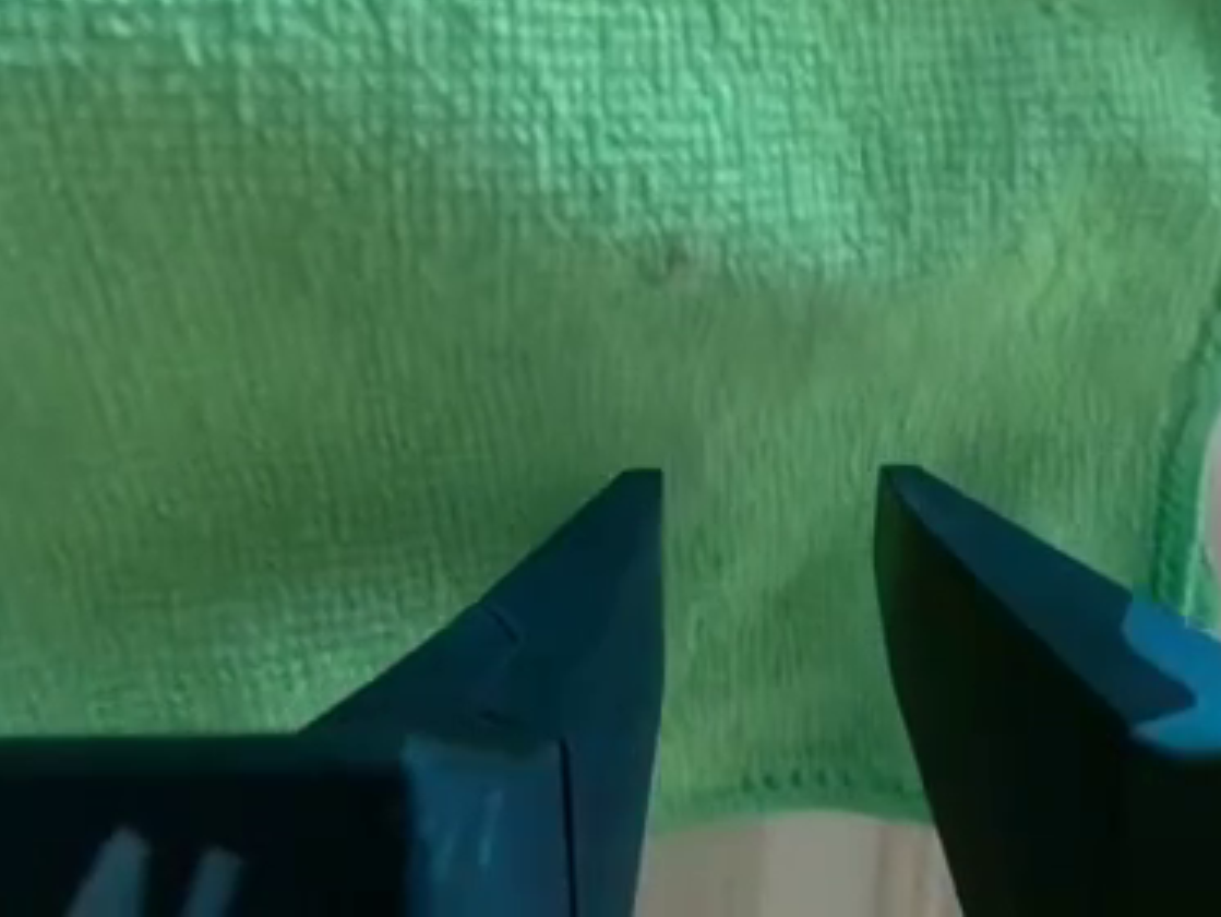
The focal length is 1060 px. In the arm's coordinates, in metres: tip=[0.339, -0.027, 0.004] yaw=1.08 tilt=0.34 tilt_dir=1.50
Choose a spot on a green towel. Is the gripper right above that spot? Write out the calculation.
Green towel: pixel (328, 135)
Where the gripper would land: (732, 469)
Error right in the image ≈ -0.042 m
Error up in the image ≈ 0.038 m
Image right, in the arm's axes = (cos(yaw), sin(yaw)) = (cos(1.08), sin(1.08)) = (0.471, 0.882)
Image up, in the arm's axes = (-sin(yaw), cos(yaw)) = (-0.882, 0.471)
Move = error right * image right + error up * image up = -0.042 * (0.471, 0.882) + 0.038 * (-0.882, 0.471) = (-0.053, -0.019) m
New position = tip + move = (0.339, -0.027) + (-0.053, -0.019) = (0.286, -0.046) m
Length of the move = sqrt((-0.053)^2 + (-0.019)^2) = 0.056 m
Lined up (within 0.02 m)? 0.056 >= 0.02, so no
